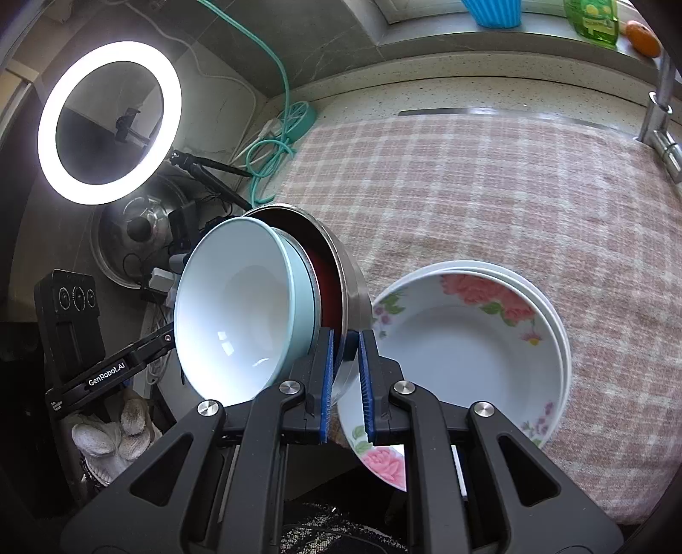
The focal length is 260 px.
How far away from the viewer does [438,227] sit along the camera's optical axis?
25.1 cm

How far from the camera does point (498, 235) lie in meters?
0.214

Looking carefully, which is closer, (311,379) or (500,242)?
(311,379)

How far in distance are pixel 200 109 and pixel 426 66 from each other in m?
0.488

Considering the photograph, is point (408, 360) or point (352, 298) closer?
point (352, 298)

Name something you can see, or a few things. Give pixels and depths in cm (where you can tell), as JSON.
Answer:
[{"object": "blue bowl", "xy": [239, 315], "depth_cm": 16.7}, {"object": "white plate", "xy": [562, 341]}, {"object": "steel bowl", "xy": [351, 281], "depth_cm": 13.2}, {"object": "checked cloth", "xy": [489, 191], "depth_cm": 22.9}, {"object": "flowered white bowl", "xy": [469, 353], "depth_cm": 18.3}, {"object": "ring light", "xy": [106, 124]}]

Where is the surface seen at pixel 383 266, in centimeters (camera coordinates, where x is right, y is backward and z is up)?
(4.5, -27.5, 0.3)

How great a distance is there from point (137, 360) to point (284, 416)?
0.139 m

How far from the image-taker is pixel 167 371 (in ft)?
1.791

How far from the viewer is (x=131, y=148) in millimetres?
291

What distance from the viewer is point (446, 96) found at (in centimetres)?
33.2

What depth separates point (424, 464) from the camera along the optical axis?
0.155 ft

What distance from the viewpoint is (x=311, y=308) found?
0.122 metres

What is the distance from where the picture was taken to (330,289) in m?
0.133

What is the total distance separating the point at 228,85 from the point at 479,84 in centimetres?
55.8

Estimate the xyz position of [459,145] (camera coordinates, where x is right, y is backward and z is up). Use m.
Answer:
(0.141, -0.263, 0.149)

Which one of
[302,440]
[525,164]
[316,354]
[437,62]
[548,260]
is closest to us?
[302,440]

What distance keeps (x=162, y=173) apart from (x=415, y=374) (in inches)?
28.06
